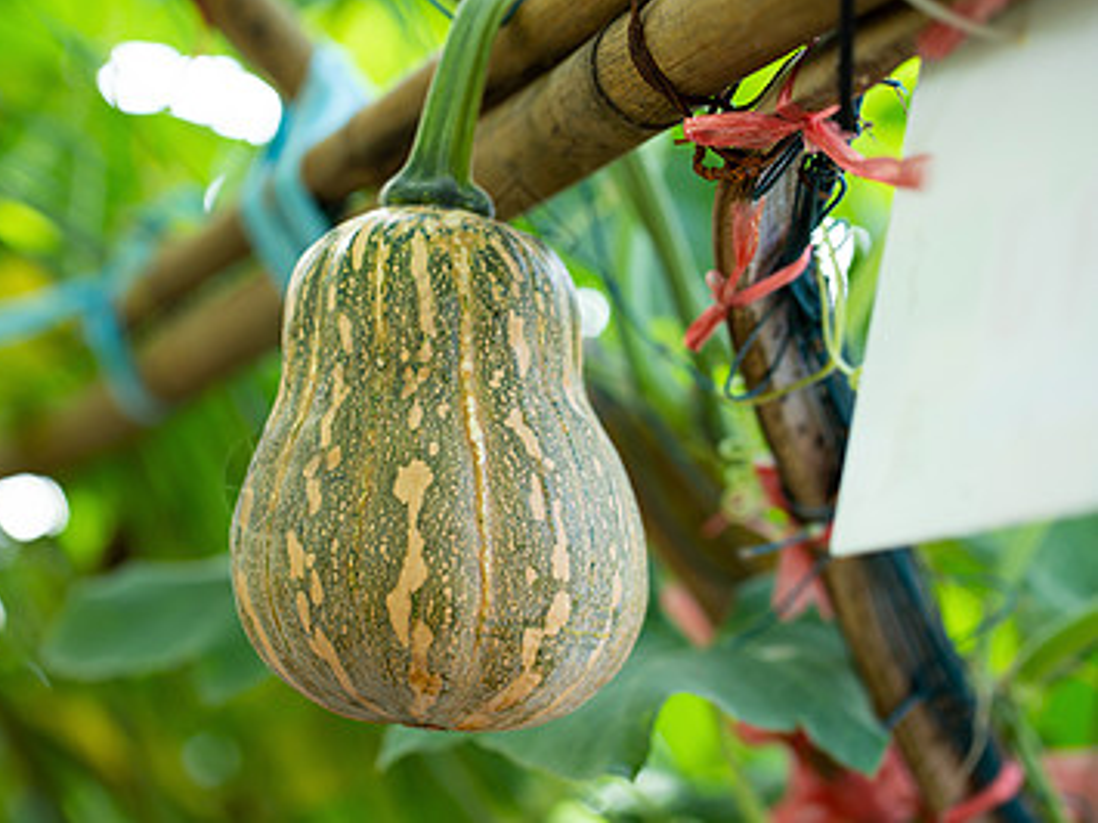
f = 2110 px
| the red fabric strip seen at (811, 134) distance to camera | 602mm |
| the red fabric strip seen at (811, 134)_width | 18mm |
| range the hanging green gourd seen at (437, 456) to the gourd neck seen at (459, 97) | 118mm |
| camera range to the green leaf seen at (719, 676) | 860mm |
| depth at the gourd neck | 688mm |
